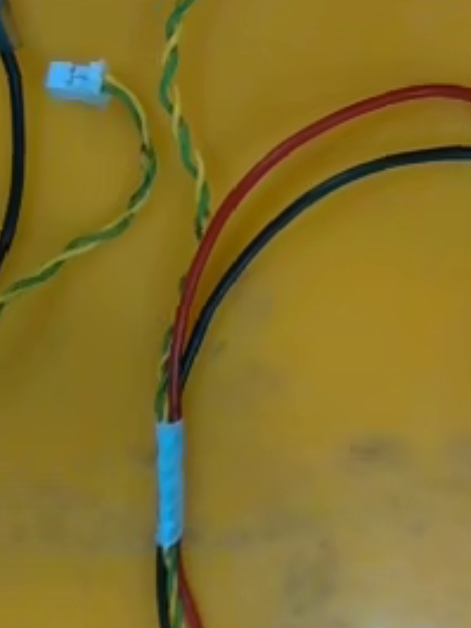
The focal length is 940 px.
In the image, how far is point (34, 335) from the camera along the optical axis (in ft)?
0.513

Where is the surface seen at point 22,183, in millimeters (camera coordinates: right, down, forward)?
(-32, -20, 146)

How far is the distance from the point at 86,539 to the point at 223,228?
6.3 centimetres

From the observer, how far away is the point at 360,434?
0.156 meters

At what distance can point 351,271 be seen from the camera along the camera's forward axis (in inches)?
5.75

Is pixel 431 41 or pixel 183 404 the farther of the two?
pixel 183 404

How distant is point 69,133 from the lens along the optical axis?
0.143 m

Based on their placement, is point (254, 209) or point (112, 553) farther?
point (112, 553)

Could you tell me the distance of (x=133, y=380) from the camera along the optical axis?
157mm

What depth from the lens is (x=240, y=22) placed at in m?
0.135

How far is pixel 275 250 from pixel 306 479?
4.1cm

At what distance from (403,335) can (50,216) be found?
58mm

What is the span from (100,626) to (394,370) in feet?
0.246

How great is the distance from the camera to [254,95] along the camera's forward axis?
0.138 meters

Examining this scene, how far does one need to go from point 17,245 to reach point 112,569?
0.062 metres

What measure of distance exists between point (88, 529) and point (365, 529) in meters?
0.049

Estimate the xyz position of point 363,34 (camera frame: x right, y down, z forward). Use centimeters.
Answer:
(1.8, -4.0, 13.3)

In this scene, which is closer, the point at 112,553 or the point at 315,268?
the point at 315,268

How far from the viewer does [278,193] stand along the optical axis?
0.143m

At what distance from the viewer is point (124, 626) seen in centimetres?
17.6

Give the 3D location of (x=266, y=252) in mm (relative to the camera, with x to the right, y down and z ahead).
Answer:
(5, -10, 147)
